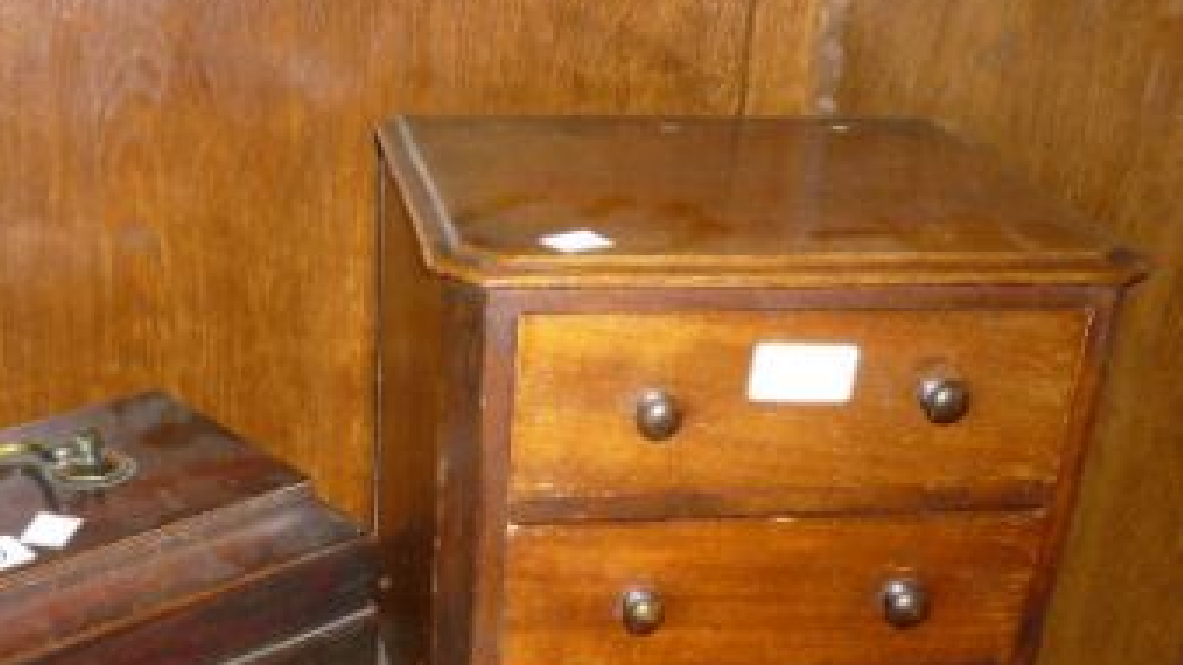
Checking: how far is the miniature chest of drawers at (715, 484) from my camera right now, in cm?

82.6

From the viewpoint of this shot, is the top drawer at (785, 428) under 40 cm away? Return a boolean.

false

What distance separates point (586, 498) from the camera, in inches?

32.4

